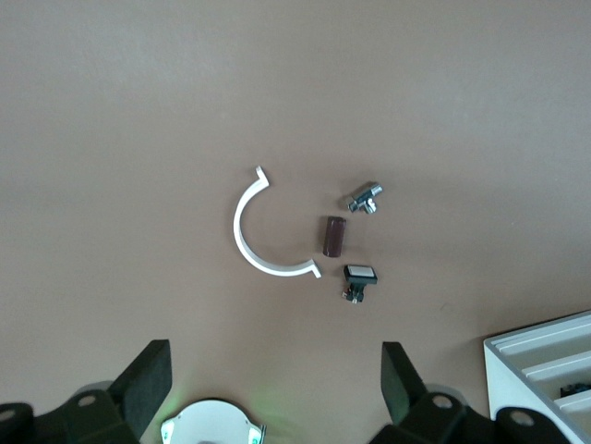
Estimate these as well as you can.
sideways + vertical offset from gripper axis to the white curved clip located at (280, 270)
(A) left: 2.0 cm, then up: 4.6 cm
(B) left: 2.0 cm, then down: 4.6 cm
B
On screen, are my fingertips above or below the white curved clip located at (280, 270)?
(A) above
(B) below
B
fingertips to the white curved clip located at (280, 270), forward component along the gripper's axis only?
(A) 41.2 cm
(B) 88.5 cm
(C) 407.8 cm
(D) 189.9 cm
A
